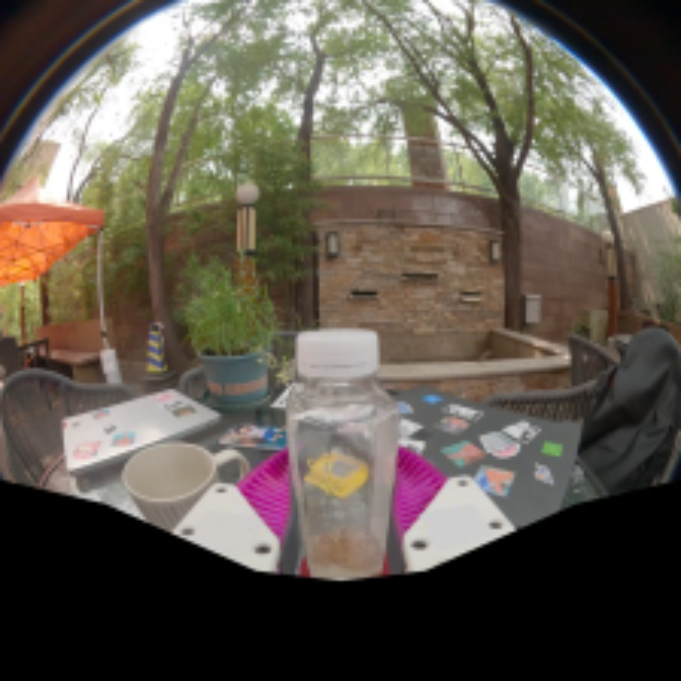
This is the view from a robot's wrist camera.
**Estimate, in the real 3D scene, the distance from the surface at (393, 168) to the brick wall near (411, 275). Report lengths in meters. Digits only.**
1.55

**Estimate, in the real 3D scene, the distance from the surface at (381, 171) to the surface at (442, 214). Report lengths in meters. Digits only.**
1.00

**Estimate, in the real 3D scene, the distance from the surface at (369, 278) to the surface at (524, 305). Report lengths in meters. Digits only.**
2.40

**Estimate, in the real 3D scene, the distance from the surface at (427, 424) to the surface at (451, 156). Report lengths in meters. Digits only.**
4.06

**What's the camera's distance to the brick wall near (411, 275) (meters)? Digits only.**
3.11

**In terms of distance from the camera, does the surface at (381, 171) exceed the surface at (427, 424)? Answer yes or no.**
yes

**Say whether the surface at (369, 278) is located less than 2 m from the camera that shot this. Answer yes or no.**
no

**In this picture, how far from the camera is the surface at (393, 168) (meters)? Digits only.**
3.03

